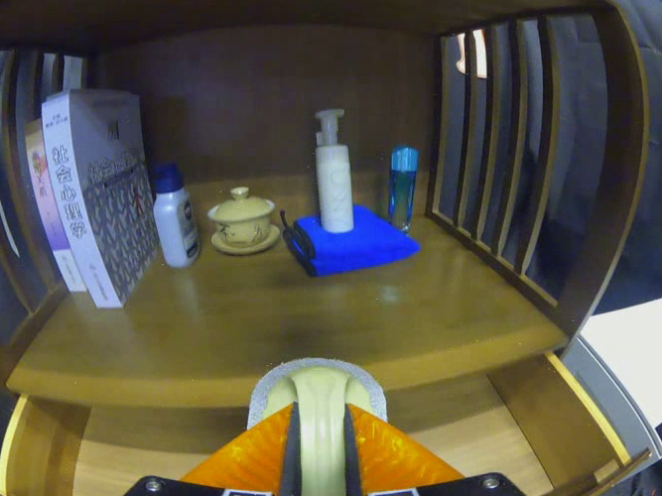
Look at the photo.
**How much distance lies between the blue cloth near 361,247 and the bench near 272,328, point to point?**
152 millimetres.

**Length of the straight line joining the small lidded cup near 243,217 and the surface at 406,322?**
212 millimetres.

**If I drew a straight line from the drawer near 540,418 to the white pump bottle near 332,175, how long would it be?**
385 millimetres.

